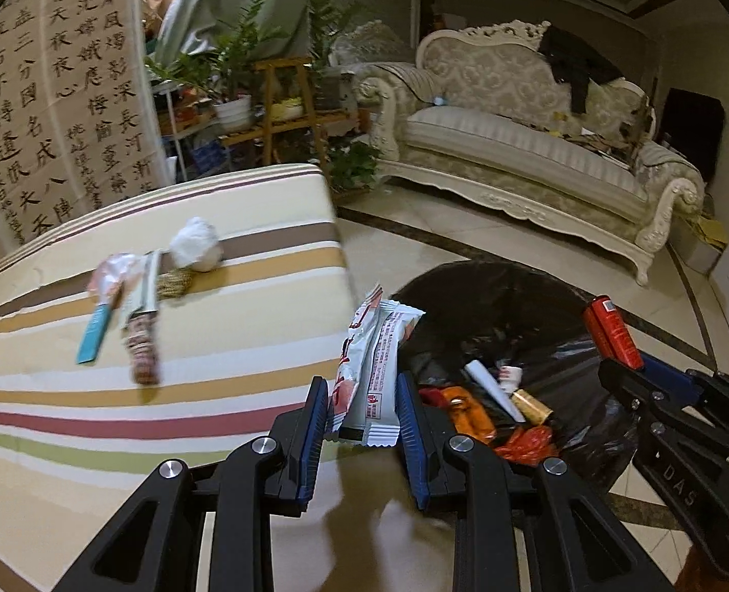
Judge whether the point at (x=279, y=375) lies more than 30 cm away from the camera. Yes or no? no
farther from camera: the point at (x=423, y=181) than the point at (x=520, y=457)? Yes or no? yes
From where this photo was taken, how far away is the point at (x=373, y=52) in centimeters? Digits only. 248.1
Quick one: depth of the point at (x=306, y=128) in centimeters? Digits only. 118.3
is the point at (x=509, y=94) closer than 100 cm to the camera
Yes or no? no
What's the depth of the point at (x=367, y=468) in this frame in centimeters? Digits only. 11.8
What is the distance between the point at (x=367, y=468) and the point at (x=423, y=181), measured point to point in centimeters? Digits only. 157.5
